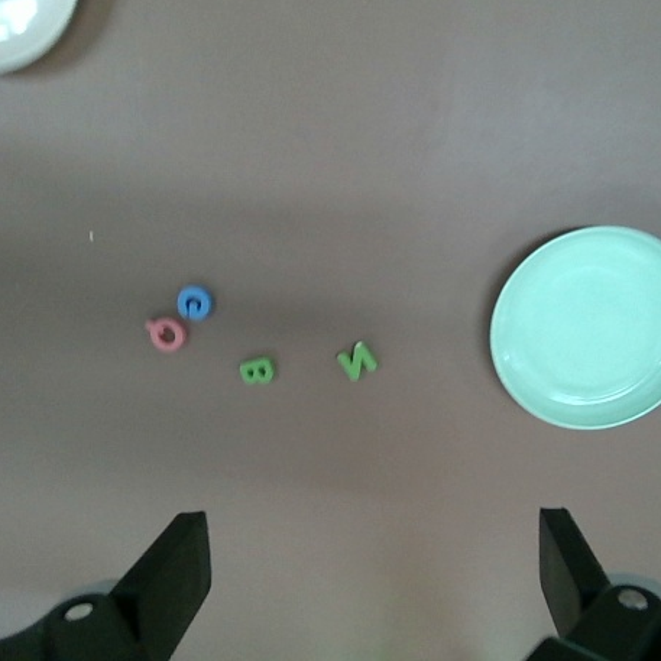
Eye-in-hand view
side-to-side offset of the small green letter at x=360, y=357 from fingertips left 3.5 centimetres
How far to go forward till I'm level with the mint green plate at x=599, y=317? roughly 37.8 centimetres
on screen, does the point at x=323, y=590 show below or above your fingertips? below
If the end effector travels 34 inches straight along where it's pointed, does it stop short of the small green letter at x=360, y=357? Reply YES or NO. NO
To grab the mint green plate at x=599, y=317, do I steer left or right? right
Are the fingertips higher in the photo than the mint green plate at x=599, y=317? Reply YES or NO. NO
